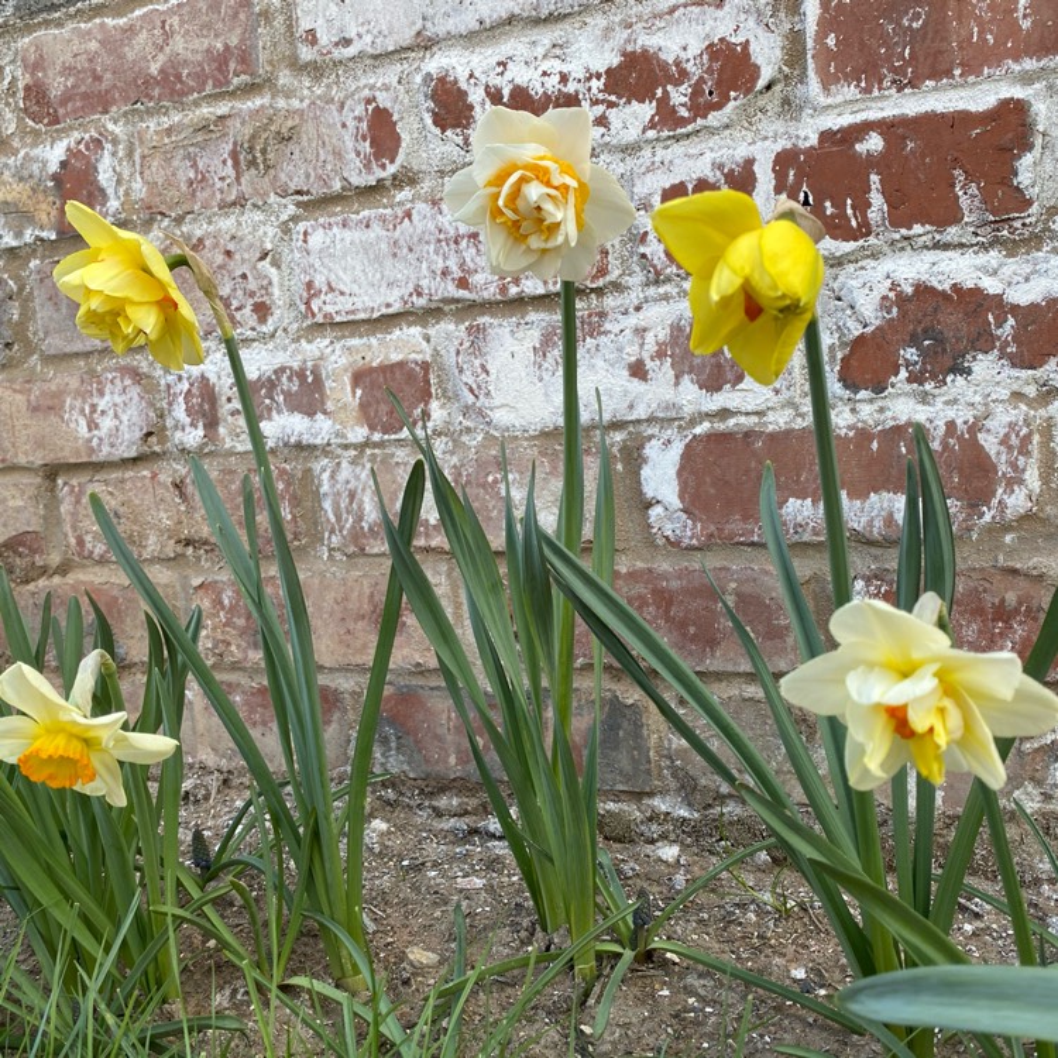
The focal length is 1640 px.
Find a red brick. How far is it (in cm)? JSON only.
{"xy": [861, 469], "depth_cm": 96.3}
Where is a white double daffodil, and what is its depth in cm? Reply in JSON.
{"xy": [539, 193], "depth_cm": 70.3}
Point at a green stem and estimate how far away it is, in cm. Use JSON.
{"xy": [570, 491], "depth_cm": 80.1}
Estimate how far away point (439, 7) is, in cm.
104.3
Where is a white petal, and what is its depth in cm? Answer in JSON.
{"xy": [886, 631], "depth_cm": 57.7}
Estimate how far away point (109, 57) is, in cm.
115.3
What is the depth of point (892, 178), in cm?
93.9
